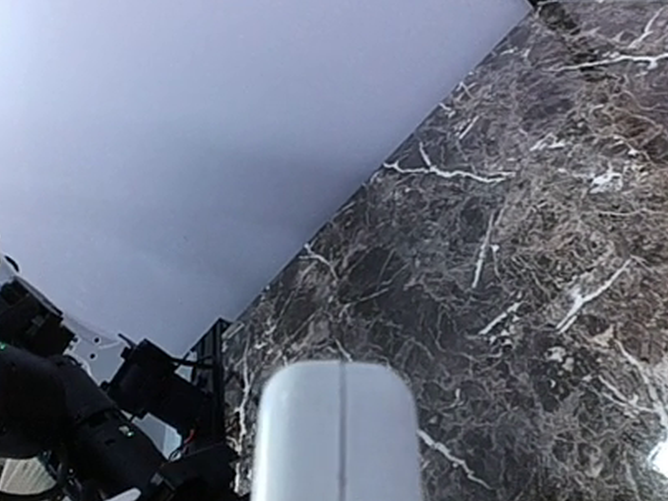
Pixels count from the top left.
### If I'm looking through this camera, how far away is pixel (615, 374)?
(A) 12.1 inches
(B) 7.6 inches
A

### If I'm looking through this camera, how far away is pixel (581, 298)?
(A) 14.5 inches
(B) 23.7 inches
A

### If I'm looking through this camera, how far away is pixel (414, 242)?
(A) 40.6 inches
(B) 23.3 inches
B

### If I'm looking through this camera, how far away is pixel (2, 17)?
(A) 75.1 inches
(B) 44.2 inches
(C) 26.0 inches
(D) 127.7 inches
C

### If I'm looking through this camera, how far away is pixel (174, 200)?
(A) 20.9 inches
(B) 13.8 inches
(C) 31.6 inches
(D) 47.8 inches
C

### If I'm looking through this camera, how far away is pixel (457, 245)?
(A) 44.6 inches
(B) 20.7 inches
B

